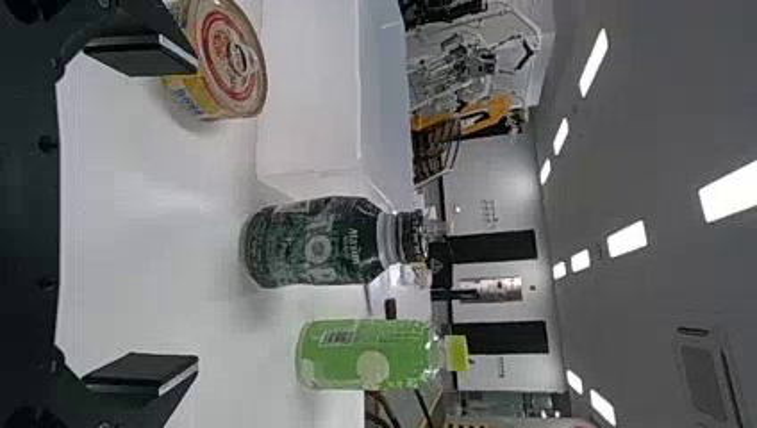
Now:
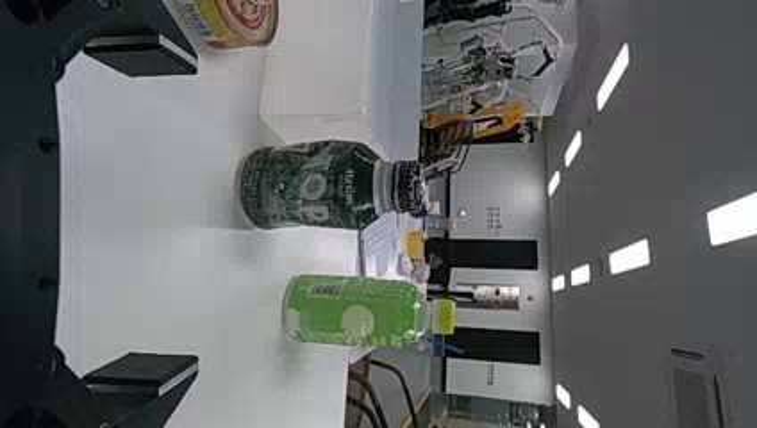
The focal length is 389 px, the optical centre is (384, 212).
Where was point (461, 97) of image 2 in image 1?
[446, 96]
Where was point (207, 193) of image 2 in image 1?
[214, 268]
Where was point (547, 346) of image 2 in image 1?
[554, 334]
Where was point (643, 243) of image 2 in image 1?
[639, 224]
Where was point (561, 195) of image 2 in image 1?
[554, 182]
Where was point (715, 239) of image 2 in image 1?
[709, 216]
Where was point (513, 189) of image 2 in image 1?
[505, 181]
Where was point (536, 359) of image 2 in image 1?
[544, 348]
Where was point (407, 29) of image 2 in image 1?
[391, 54]
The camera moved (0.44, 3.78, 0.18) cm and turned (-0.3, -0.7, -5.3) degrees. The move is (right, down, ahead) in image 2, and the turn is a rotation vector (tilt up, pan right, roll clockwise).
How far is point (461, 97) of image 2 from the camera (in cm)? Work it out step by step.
In image 1: (446, 96)
Lens distortion: small
Corrected for the turn = (446, 96) rotated by (0.3, 0.7, 5.3) degrees = (462, 100)
Disparity in y = 100 - 97 = 3 px, too small to triangulate
Estimated depth ~ 471.6 cm
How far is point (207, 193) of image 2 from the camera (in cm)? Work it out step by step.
In image 1: (214, 268)
Lens distortion: small
Corrected for the turn = (214, 268) rotated by (0.3, 0.7, 5.3) degrees = (215, 250)
Disparity in y = 250 - 193 = 57 px
Pixels from centre = 250 - 212 = 38 px
Depth = (focal length * move down - pixels from centre * move ahead) / disparity = (389 * 3.78 - 38 * 0.18) / 57 = (1470.42 - 6.84) / 57 = 1463.58 / 57 = 25.7 cm
